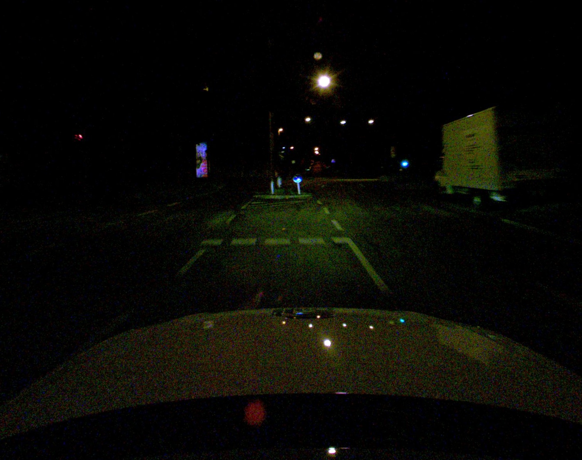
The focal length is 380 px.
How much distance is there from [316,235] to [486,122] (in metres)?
6.22

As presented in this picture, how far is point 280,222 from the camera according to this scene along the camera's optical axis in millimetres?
10474

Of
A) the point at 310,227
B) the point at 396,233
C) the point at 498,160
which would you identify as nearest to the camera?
the point at 396,233

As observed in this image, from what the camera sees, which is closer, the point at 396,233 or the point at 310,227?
the point at 396,233

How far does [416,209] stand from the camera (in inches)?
498

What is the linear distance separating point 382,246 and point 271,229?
3.01m

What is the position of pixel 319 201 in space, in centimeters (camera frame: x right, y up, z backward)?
(119, 117, -1586)

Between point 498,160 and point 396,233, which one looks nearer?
point 396,233

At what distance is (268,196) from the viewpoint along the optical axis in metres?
18.5

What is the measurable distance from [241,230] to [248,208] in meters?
4.99

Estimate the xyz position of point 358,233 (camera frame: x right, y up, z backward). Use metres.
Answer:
(1.49, -0.09, -8.45)

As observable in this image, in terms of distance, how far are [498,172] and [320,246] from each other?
609cm

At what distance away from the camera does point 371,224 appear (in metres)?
9.64

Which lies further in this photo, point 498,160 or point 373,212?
point 373,212

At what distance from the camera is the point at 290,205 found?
14.6 metres

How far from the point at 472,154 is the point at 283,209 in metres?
6.44

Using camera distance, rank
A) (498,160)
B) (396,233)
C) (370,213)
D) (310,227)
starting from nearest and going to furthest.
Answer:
(396,233), (310,227), (498,160), (370,213)

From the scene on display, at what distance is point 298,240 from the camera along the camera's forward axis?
7748 millimetres

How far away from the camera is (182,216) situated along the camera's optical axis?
12.1 meters

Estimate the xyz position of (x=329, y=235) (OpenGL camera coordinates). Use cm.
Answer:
(84, -12, -833)

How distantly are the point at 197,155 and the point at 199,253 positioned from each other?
31.2 m

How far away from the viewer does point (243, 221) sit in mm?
10731

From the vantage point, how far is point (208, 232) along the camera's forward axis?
900 cm
